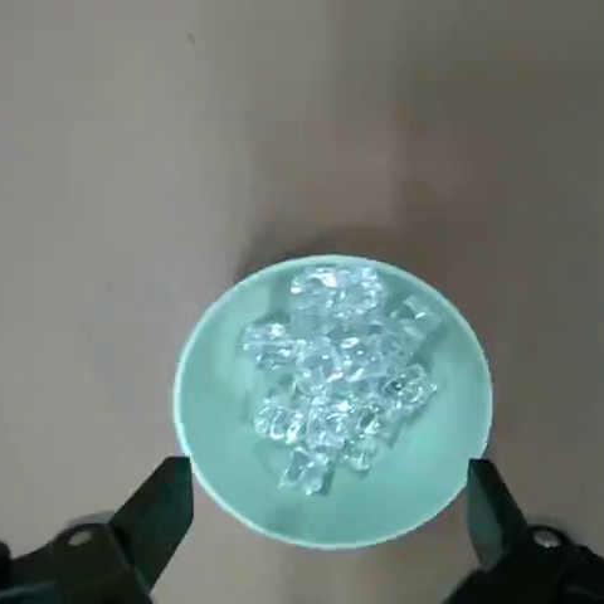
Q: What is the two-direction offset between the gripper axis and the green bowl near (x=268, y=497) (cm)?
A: Go 3.6 cm left and 5.0 cm down.
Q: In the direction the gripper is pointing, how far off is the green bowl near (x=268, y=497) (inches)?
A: The green bowl near (x=268, y=497): 2.9 in.
